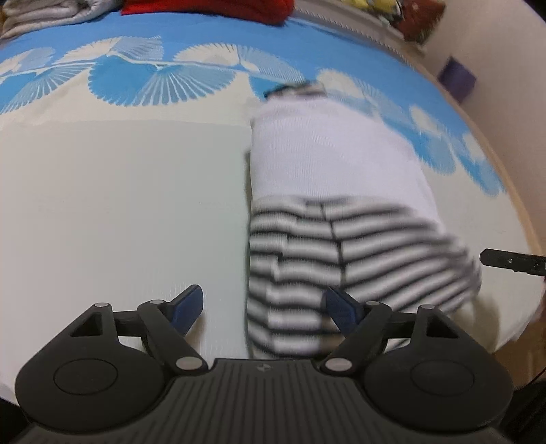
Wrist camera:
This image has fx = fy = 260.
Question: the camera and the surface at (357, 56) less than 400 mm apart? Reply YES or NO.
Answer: NO

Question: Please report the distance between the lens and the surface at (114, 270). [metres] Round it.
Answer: Approx. 0.19 m

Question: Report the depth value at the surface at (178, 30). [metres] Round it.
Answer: Approx. 0.47 m

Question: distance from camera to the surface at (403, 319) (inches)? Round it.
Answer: Approx. 3 in

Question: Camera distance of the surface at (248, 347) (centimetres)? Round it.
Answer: Approx. 19 cm

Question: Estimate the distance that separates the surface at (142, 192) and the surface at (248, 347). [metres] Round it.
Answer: Approx. 0.18 m

